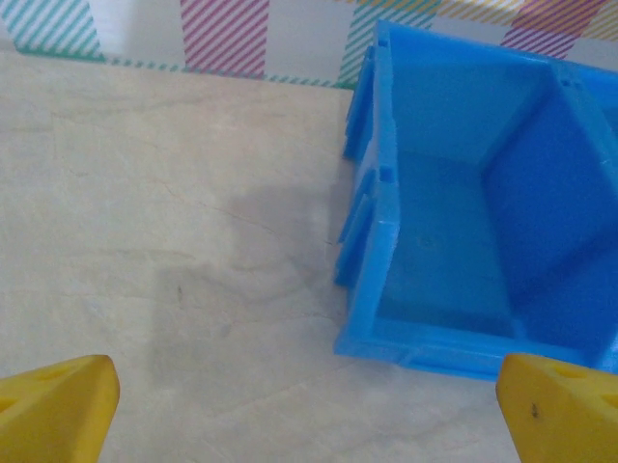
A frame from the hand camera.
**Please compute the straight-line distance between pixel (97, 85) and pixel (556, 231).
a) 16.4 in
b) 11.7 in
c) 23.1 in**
a

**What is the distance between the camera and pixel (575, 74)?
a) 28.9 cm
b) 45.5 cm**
a

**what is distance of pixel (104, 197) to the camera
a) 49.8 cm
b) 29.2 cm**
b

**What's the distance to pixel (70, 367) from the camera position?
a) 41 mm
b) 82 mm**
b

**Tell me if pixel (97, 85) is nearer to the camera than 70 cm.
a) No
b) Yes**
b

